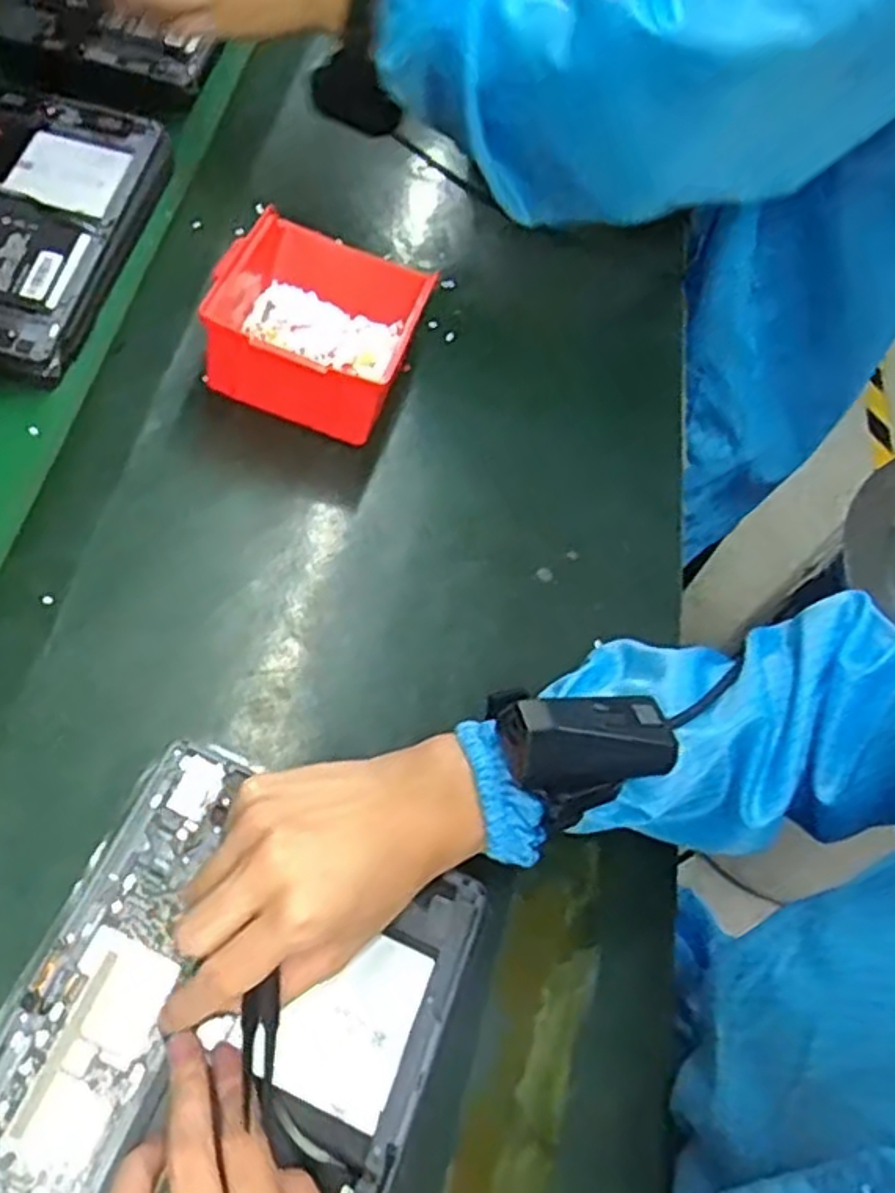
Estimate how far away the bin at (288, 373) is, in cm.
57.2
